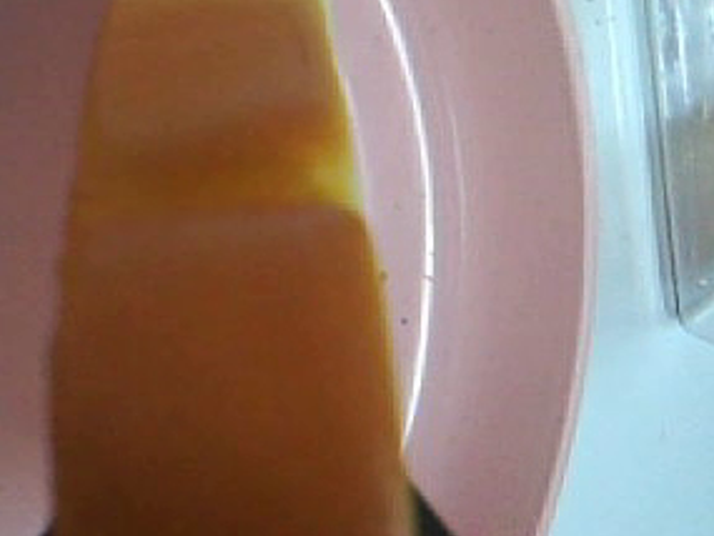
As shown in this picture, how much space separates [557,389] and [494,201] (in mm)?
35

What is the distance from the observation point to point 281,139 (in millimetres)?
80

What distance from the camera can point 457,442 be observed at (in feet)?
0.732

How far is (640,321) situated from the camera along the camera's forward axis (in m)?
0.289

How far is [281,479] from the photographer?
0.064m

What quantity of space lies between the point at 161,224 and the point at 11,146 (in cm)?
9.9

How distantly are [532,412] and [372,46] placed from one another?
71 mm

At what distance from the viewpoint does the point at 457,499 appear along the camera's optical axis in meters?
0.223

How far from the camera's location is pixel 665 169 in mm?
274

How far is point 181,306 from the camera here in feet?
0.217

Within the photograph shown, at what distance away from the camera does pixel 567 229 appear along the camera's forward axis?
210 millimetres

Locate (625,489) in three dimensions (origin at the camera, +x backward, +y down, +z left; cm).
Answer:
(-30.1, 5.2, -6.2)

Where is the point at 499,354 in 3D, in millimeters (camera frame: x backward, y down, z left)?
(-221, 15, -25)

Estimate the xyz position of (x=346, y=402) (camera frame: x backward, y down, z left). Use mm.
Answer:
(-66, 7, 1)

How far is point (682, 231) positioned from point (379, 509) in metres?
0.227

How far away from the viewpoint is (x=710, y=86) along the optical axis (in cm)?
25.7
